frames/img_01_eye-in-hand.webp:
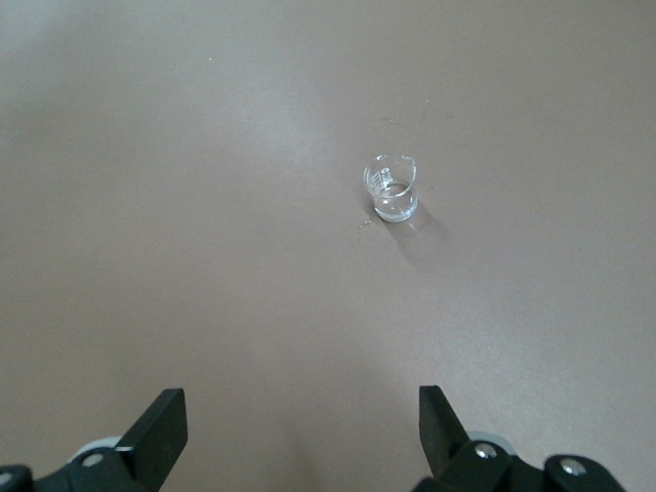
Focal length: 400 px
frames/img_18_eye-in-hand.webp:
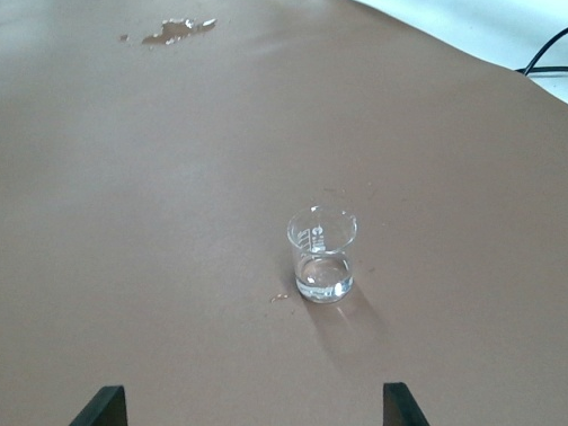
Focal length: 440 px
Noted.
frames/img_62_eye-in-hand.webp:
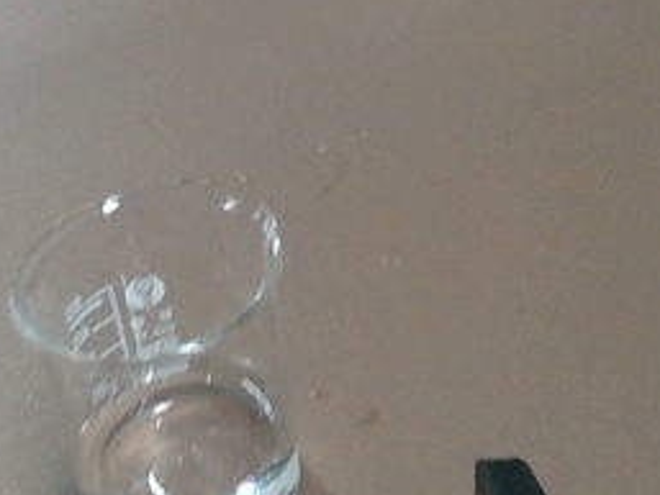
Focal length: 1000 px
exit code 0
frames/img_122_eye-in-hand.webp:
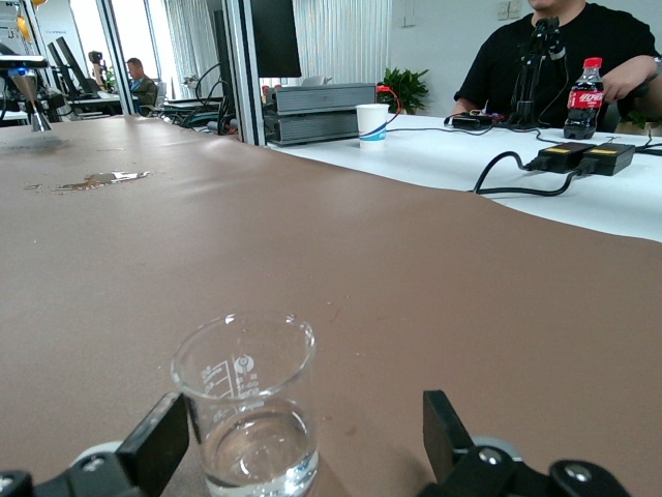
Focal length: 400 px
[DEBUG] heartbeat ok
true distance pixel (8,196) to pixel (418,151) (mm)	683
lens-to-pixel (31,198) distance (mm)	550
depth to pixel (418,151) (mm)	795
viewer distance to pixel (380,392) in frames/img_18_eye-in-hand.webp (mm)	276
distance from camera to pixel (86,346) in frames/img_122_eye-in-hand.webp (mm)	243
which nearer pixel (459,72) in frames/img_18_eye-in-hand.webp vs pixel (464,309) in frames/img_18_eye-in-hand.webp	pixel (464,309) in frames/img_18_eye-in-hand.webp
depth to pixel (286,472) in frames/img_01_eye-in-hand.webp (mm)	352
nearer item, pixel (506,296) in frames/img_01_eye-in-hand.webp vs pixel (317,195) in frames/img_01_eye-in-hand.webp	pixel (506,296) in frames/img_01_eye-in-hand.webp
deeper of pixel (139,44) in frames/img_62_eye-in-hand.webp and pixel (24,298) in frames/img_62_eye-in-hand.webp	pixel (139,44) in frames/img_62_eye-in-hand.webp
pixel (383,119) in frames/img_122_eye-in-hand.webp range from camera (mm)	806
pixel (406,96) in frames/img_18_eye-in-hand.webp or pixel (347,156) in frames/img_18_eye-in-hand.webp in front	pixel (347,156) in frames/img_18_eye-in-hand.webp
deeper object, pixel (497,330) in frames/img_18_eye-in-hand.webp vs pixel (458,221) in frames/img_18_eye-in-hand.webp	pixel (458,221) in frames/img_18_eye-in-hand.webp
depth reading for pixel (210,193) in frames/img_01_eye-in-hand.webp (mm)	488
